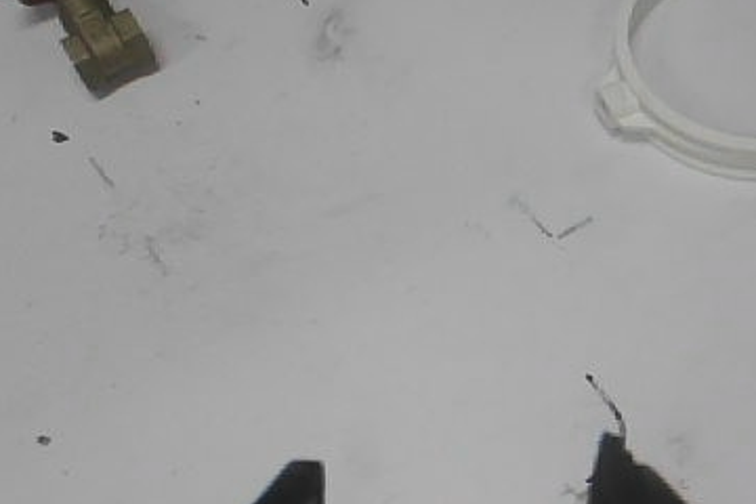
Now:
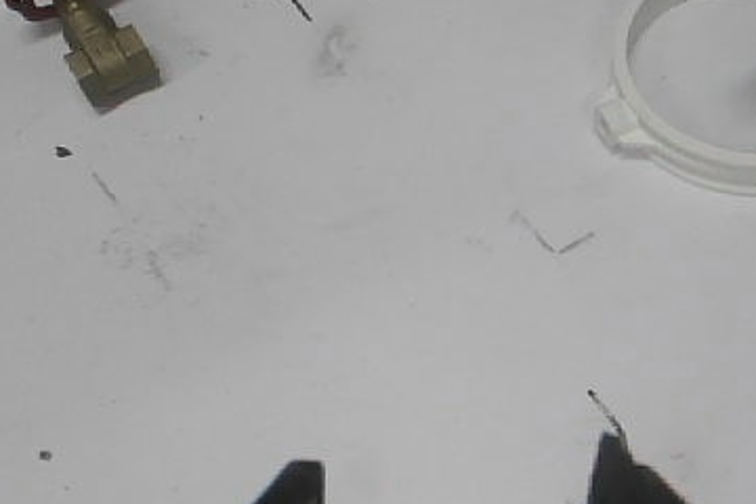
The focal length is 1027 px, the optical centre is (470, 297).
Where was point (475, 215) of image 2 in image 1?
[473, 200]
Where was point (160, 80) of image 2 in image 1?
[157, 65]
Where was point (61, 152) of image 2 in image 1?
[58, 137]
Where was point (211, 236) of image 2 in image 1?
[208, 221]
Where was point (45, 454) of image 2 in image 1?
[43, 439]
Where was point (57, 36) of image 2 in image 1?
[54, 20]
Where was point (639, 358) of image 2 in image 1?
[637, 342]
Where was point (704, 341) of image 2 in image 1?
[702, 326]
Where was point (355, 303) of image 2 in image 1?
[354, 288]
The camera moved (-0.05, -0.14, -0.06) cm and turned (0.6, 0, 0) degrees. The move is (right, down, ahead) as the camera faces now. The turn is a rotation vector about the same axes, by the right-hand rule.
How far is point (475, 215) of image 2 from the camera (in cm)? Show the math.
In image 1: (473, 200)
Lens distortion: small
Corrected for the turn = (473, 200) rotated by (-0.6, 0, 0) degrees = (473, 211)
Shift in y = 211 - 215 = -4 px, too small to triangulate
Depth ≈ 42.5 cm
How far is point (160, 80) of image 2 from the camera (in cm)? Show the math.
In image 1: (157, 65)
Lens distortion: small
Corrected for the turn = (157, 65) rotated by (-0.6, 0, 0) degrees = (158, 76)
Shift in y = 76 - 80 = -4 px, too small to triangulate
Depth ≈ 47.2 cm
